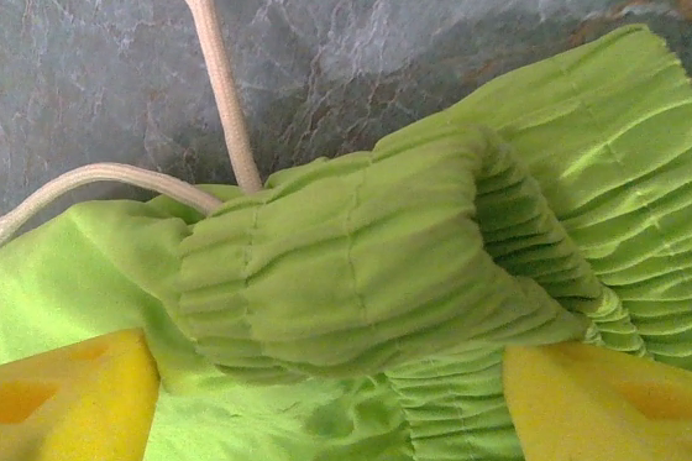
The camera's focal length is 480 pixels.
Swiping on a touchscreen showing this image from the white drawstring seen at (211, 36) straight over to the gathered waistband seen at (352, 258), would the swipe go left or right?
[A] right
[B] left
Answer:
[A] right
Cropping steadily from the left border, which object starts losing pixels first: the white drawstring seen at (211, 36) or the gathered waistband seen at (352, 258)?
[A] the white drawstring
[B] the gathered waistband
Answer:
[A] the white drawstring
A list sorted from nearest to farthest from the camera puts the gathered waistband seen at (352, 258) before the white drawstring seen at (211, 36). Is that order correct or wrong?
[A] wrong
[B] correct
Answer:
[B] correct
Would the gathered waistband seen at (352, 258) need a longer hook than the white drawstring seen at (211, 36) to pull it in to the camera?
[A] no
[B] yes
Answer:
[A] no
